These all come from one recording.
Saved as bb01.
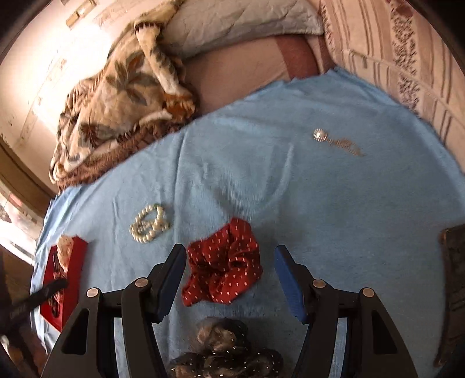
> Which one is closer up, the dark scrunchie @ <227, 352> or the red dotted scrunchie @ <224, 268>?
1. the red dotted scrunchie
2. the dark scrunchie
2.
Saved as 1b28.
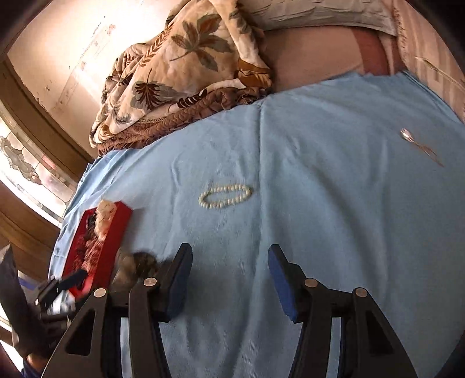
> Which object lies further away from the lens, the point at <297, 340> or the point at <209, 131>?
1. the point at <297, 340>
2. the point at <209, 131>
2.
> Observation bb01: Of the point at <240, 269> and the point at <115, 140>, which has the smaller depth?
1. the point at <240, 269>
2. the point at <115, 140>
1.
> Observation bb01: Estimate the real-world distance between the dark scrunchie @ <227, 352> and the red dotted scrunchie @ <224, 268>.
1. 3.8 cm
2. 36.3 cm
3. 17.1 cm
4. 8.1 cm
4.
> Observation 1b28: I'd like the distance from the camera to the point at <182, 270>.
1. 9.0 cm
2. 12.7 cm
1.
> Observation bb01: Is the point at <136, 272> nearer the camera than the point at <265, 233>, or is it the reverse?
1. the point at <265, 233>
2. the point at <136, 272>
1.
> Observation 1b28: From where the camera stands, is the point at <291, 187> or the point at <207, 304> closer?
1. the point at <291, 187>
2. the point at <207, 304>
2.
